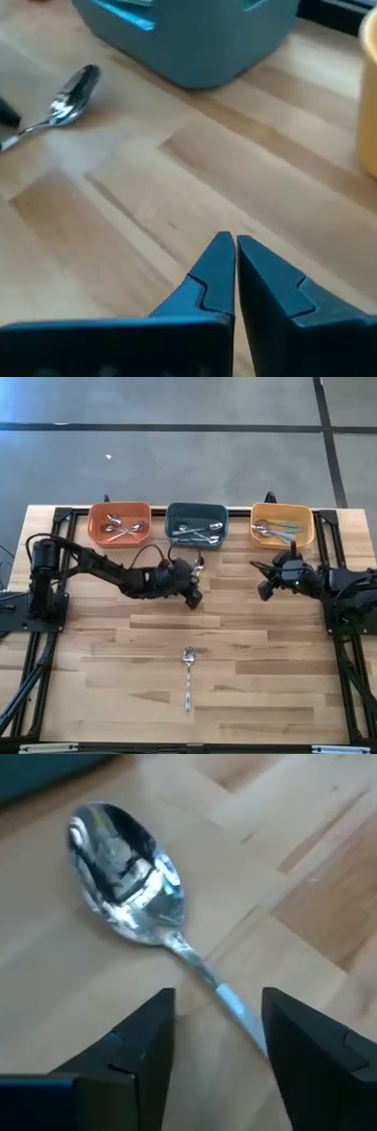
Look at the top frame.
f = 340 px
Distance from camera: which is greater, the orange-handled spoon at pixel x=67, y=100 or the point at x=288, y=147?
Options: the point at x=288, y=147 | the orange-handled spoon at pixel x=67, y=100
the orange-handled spoon at pixel x=67, y=100
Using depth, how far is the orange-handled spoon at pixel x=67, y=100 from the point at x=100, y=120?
27 mm
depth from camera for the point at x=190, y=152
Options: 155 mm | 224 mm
224 mm
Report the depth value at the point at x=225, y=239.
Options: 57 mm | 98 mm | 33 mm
98 mm
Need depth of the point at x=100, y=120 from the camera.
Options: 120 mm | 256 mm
256 mm
